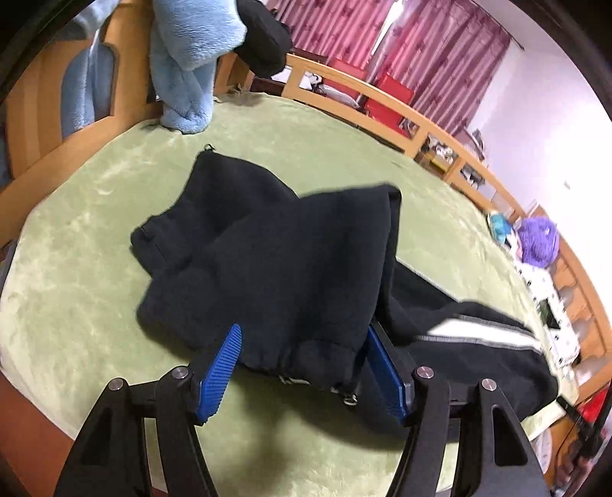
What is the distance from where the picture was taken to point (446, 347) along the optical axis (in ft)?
0.922

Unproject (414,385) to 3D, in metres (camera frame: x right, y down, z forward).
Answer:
(0.039, 0.042, 0.069)

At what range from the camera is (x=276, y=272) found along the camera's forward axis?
0.164 metres

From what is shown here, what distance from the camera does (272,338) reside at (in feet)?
0.510

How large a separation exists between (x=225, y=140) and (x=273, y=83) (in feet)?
4.580

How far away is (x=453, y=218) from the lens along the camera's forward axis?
2.473 ft

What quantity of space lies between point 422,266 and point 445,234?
26.6 centimetres

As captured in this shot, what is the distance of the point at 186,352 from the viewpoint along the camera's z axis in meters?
0.176

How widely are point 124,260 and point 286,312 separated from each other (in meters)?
0.187

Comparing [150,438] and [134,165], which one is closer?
[150,438]

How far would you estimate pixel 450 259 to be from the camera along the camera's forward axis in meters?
0.512

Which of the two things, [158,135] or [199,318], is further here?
[158,135]

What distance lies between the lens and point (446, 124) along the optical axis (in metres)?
1.865

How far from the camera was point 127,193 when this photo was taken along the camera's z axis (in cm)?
25.6

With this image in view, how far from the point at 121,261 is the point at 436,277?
517 millimetres

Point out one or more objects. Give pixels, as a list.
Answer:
- black garment (264, 42)
- light blue fleece (191, 57)
- green bed blanket (77, 306)

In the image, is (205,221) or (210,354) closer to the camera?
(210,354)

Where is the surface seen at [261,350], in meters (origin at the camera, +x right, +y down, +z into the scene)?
(-0.028, 0.058, 0.155)
